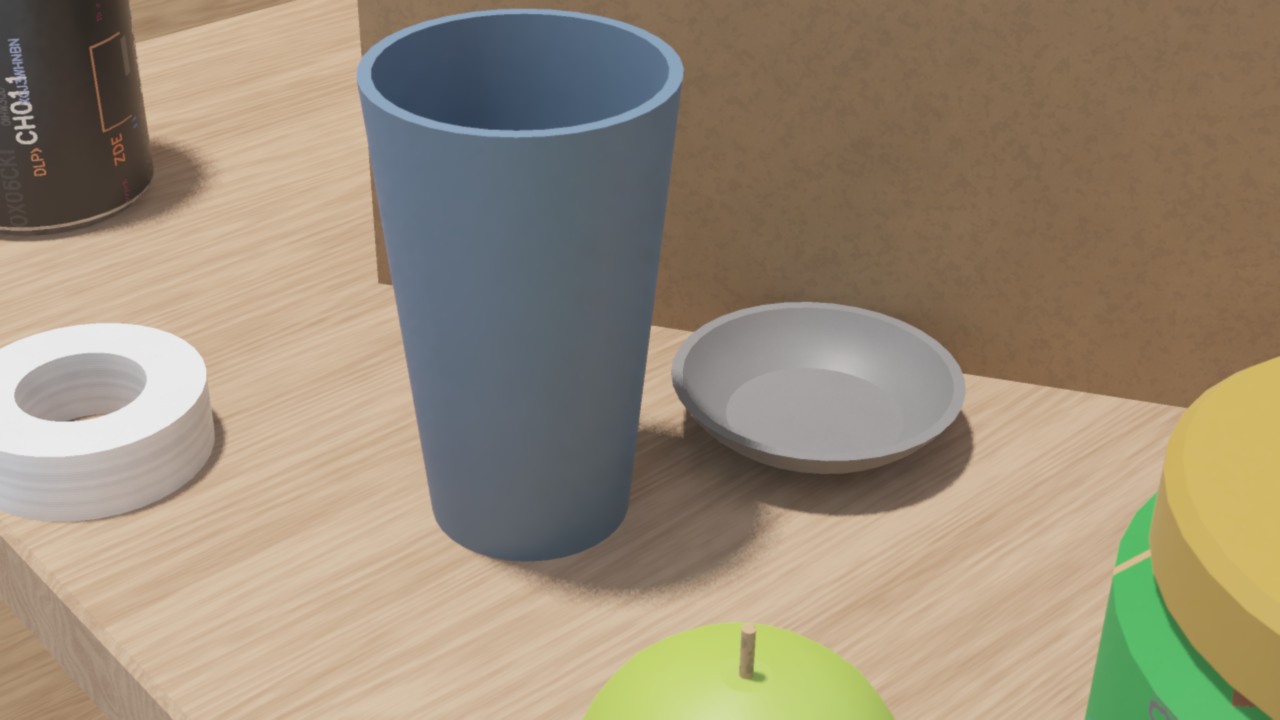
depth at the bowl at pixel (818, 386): 475 millimeters
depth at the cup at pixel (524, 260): 365 millimeters
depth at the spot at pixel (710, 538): 425 millimeters
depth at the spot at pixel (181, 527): 426 millimeters
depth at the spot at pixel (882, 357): 478 millimeters
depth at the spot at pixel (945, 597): 407 millimeters
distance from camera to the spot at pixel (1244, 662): 204 millimeters
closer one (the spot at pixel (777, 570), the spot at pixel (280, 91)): the spot at pixel (777, 570)
